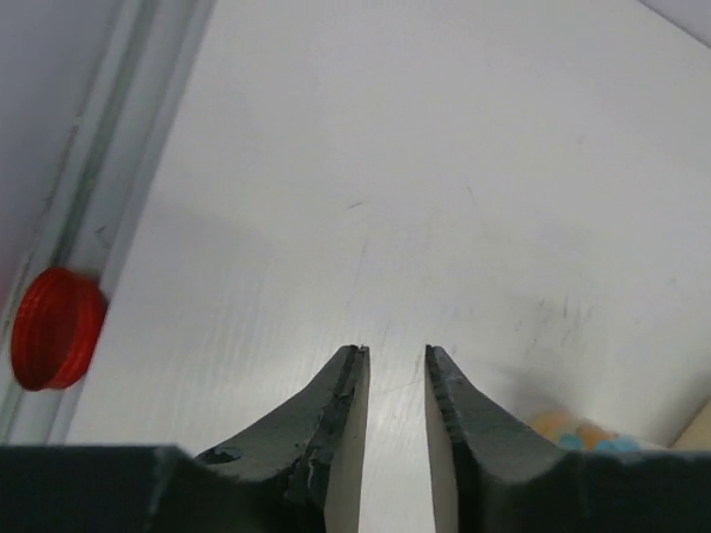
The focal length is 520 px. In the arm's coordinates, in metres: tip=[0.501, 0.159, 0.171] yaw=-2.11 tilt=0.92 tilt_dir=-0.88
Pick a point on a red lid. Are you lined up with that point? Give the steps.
Red lid: at (61, 310)
Where the gripper would land if it went straight down: (289, 318)
Error right in the image ≈ -0.114 m
Error up in the image ≈ 0.005 m
Image right, in the arm's axes = (cos(yaw), sin(yaw)) = (cos(-2.11), sin(-2.11)) = (-0.513, -0.858)
Image up, in the arm's axes = (-sin(yaw), cos(yaw)) = (0.858, -0.513)
Move = error right × image right + error up × image up = -0.114 × (-0.513, -0.858) + 0.005 × (0.858, -0.513) = (0.063, 0.095) m
New position = tip + move = (0.501, 0.159) + (0.063, 0.095) = (0.564, 0.254) m
Length of the move = √(0.063² + 0.095²) = 0.114 m
Lined up (within 0.02 m)? 0.114 ≥ 0.02, so no
